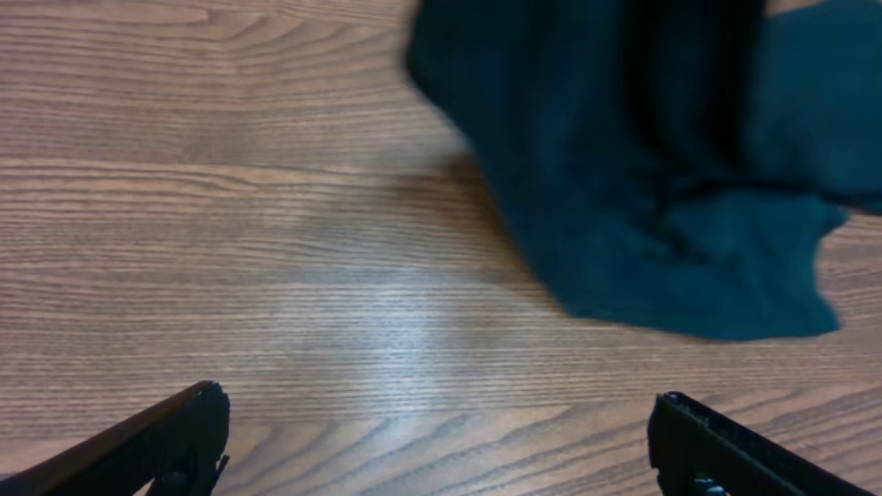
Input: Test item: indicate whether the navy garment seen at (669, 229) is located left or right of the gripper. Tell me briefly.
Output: For the navy garment, it's right.
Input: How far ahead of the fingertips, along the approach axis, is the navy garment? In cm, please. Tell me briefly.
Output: Roughly 23.2 centimetres ahead of the tips.
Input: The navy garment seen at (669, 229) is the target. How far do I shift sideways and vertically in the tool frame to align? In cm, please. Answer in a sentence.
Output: It's 16.8 centimetres to the right and 6.0 centimetres down in the gripper's frame.
